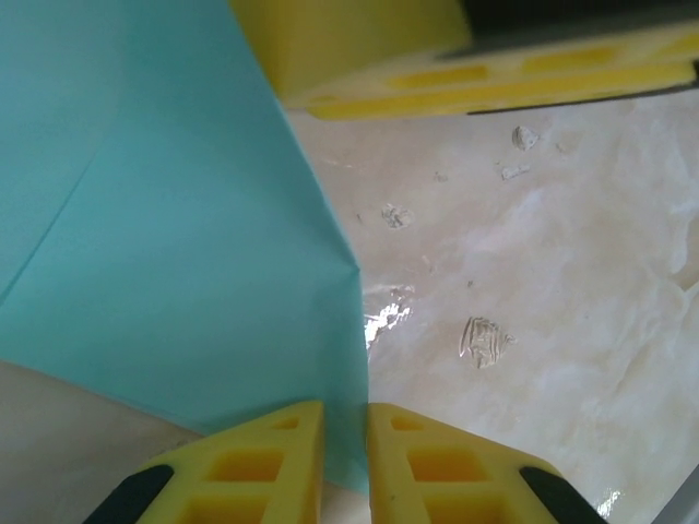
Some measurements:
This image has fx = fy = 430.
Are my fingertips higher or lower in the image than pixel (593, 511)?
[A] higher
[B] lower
A

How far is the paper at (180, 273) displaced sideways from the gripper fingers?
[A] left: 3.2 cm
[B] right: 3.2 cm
A

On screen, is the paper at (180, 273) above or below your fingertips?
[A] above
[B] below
A

